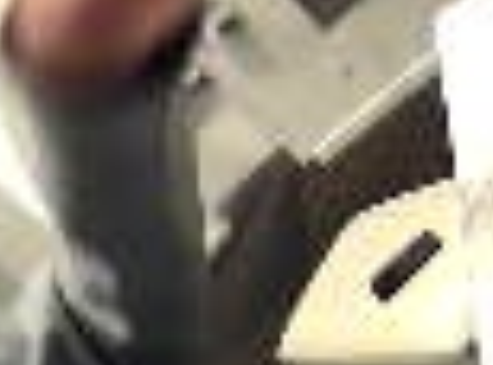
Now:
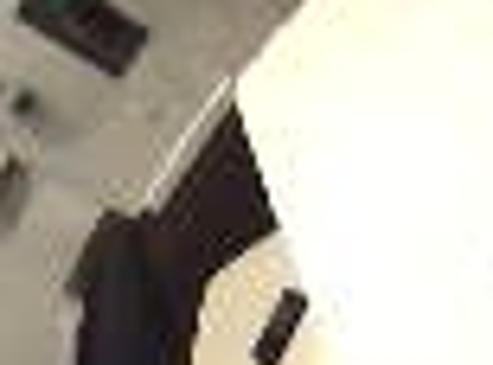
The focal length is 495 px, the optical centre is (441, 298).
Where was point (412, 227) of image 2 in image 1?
out of view
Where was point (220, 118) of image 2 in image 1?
[406, 94]
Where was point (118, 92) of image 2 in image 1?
[320, 42]
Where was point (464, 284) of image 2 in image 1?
out of view
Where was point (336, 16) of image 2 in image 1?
out of view
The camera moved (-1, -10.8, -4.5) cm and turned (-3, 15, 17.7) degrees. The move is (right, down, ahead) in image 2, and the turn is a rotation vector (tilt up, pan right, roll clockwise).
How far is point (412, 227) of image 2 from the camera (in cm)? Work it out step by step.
In image 1: out of view, so can't triangulate
Depth ≈ 34.2 cm
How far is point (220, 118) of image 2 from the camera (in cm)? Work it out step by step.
In image 1: (406, 94)
Lens distortion: too large to triangulate
Depth ≈ 261.1 cm
